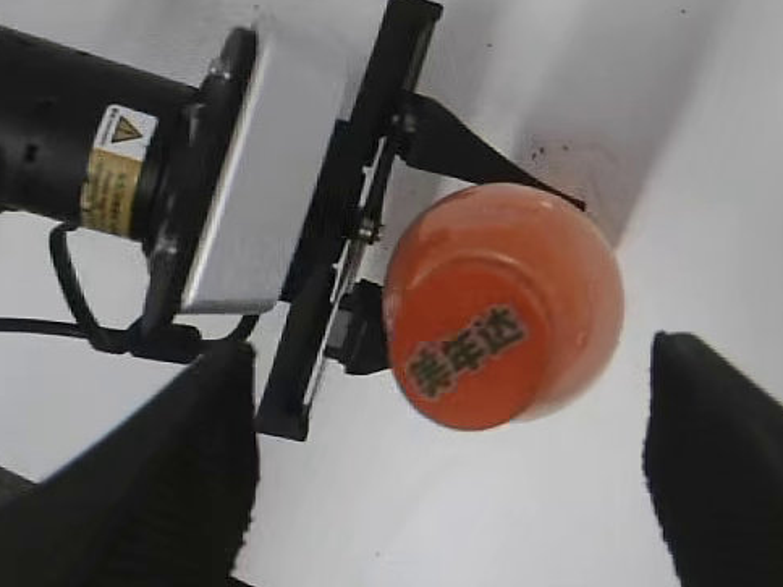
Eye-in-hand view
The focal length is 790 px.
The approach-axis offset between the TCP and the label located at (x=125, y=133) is 14.0 cm.
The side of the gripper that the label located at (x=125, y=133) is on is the left.
